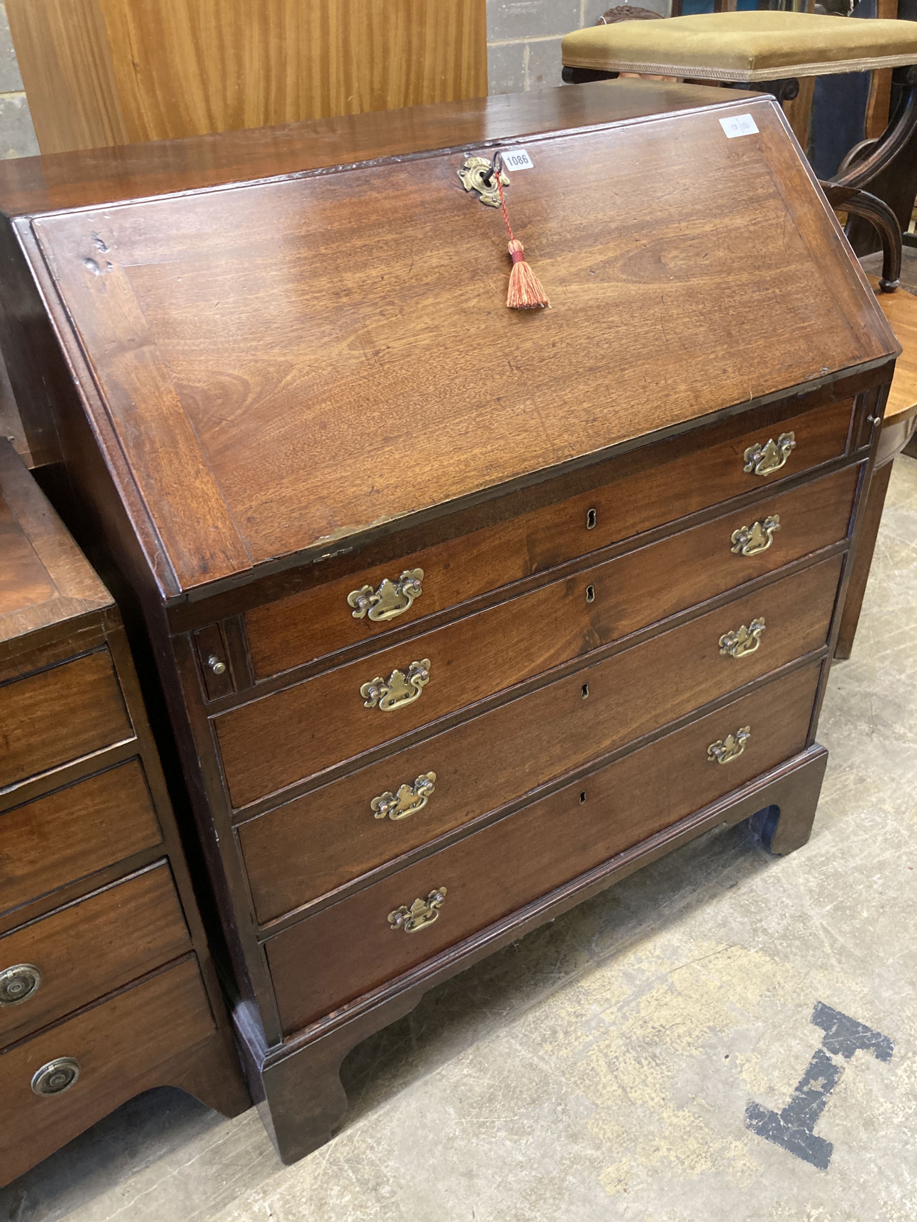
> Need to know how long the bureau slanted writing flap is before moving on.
Approximately 0.86 m.
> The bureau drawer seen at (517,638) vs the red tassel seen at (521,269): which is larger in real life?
the bureau drawer
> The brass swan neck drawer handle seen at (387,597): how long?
I make the brass swan neck drawer handle seen at (387,597) about 0.08 m.
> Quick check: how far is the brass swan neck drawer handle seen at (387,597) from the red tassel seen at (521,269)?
Straight line: 0.41 m.
